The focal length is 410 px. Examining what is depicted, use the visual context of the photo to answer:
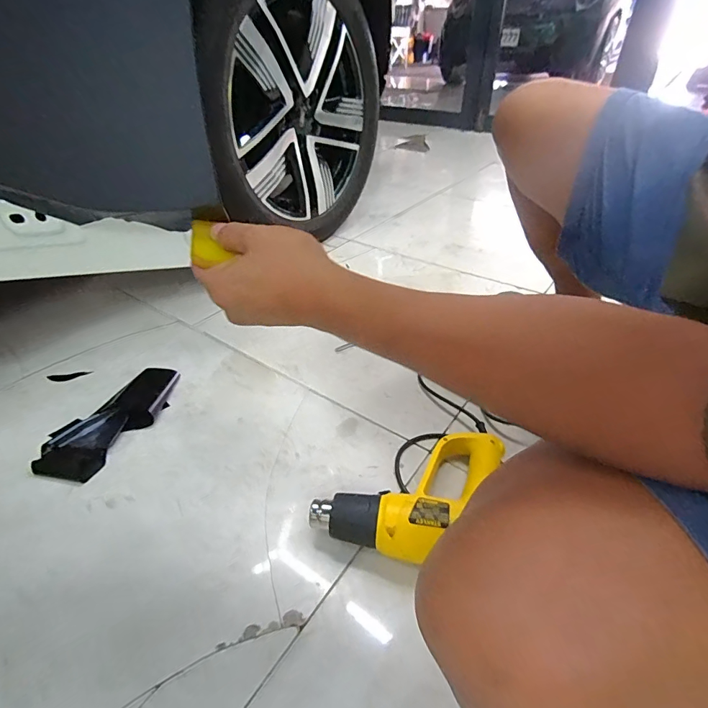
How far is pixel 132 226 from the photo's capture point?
1.128ft

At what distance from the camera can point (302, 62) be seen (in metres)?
1.008

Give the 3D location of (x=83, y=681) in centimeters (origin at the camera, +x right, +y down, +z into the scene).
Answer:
(-27.6, 33.5, 41.7)

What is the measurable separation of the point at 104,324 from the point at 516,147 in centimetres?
88.7

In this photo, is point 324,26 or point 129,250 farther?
point 324,26

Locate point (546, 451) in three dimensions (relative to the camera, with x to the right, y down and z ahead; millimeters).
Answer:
(132, 67, 281)

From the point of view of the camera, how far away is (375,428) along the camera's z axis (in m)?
0.674

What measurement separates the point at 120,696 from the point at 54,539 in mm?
227

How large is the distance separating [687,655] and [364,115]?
135.1 cm

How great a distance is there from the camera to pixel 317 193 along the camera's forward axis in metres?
1.205

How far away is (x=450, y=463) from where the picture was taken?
620mm

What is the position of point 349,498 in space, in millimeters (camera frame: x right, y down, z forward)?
(-6, 180, 508)

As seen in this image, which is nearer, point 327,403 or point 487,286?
point 327,403

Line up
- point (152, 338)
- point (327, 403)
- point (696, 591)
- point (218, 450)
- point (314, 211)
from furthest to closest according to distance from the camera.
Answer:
1. point (314, 211)
2. point (152, 338)
3. point (327, 403)
4. point (218, 450)
5. point (696, 591)

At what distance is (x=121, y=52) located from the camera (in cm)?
38.6

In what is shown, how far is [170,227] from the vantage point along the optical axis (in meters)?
0.348

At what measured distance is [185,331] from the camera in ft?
3.027

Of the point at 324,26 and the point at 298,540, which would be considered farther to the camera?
the point at 324,26

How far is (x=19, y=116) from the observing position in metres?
0.370

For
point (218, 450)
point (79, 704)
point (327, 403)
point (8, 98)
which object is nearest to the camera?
point (8, 98)

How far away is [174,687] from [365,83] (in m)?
1.394

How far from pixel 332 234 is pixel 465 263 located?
0.438 m

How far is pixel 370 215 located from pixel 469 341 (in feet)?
4.485
